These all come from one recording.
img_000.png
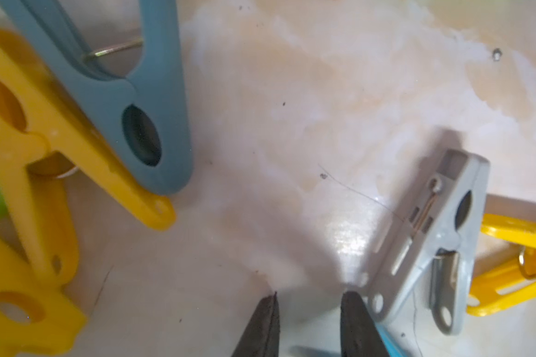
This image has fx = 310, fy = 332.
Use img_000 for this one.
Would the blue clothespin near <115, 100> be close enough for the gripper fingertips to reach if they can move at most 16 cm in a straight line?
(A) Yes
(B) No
A
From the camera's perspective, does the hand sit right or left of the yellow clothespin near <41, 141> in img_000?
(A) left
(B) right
B
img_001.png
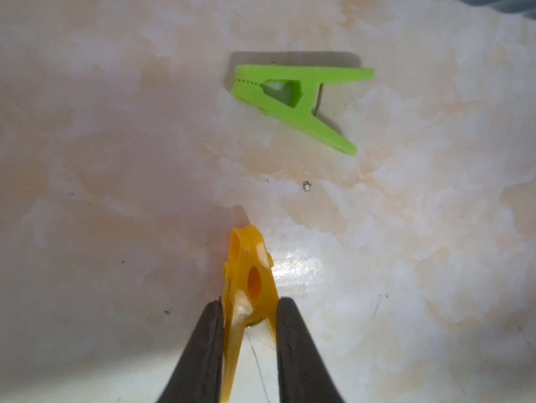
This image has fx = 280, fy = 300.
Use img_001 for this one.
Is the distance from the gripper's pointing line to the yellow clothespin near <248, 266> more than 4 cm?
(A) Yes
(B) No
B
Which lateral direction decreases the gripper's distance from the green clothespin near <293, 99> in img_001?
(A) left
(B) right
B
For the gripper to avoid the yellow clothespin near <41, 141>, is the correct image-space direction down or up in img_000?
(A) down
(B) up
A
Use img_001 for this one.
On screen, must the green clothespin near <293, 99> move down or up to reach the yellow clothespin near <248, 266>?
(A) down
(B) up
A
